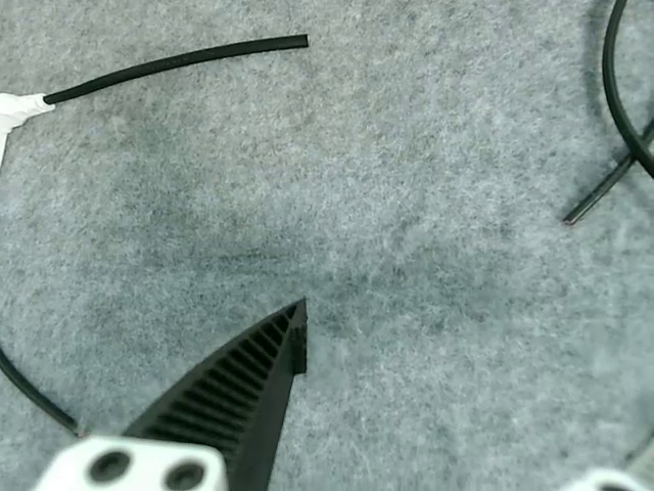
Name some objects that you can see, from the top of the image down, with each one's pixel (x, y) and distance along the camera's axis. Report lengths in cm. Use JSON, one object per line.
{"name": "black cable", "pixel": [299, 41], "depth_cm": 19.6}
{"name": "white tape", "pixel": [14, 110], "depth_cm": 21.6}
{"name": "black cable", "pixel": [634, 142], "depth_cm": 14.8}
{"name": "black cable", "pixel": [626, 163], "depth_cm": 15.2}
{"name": "black cable", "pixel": [33, 392], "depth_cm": 20.0}

